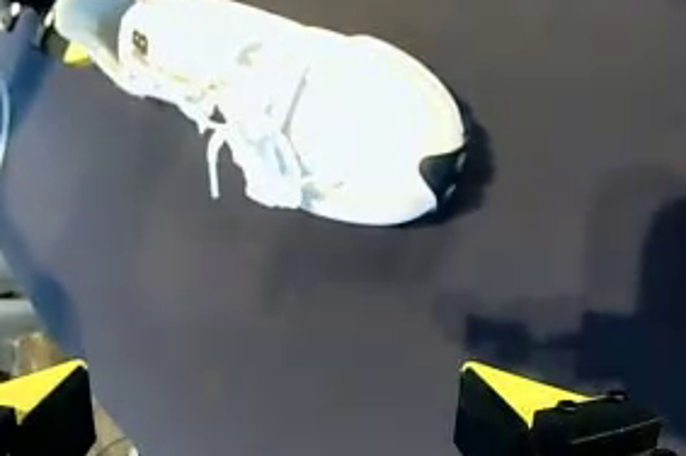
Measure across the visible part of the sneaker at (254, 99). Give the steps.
True span ≈ 8.6 cm
Endpoints: (236, 166), (278, 14)
Span in the image = √((278 − 236)² + (166 − 14)²) = 158 px
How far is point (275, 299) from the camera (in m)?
0.34
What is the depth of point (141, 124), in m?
0.45
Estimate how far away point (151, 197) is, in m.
0.43
